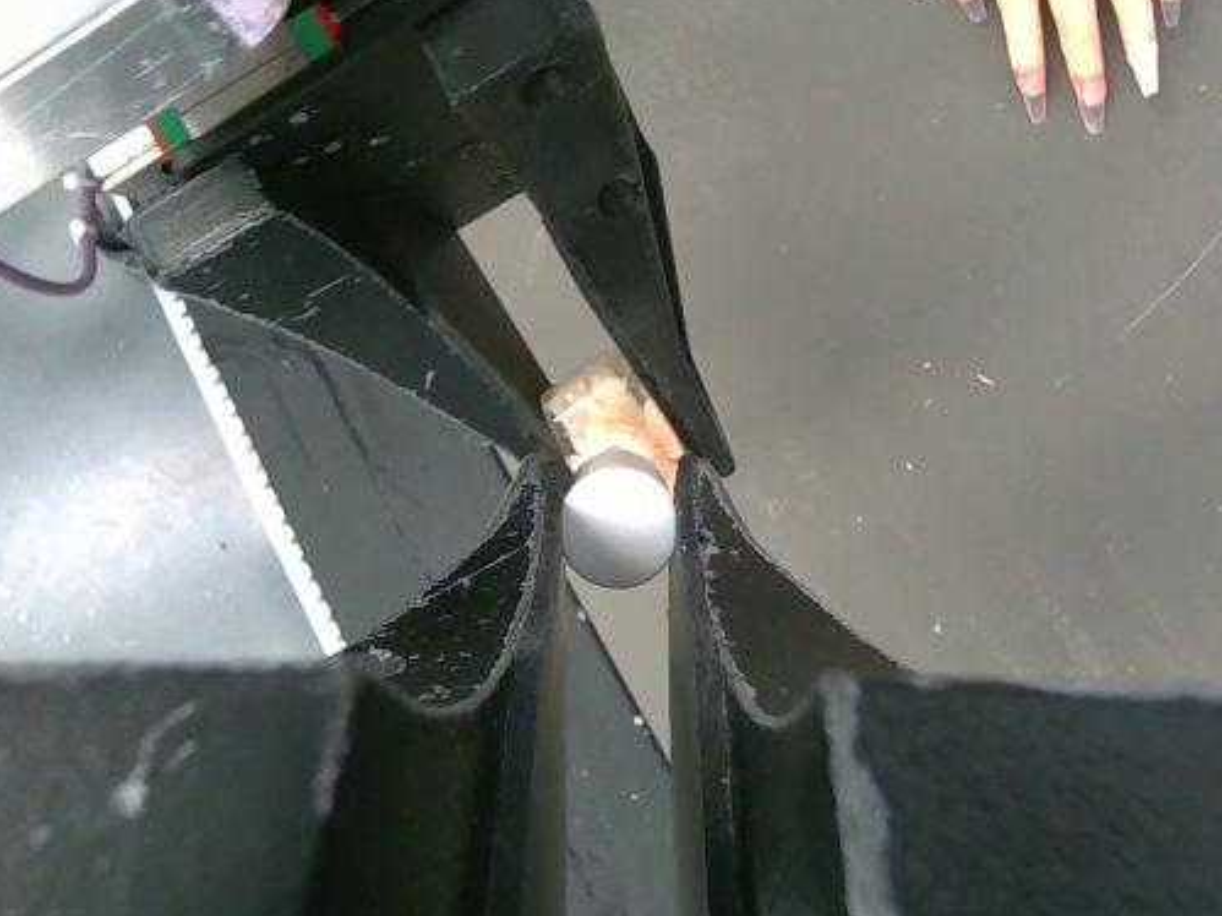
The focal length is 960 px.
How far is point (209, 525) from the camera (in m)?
0.503
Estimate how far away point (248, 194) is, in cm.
13.0
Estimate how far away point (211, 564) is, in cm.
50.0
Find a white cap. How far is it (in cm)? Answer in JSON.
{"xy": [618, 515], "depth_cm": 12.1}
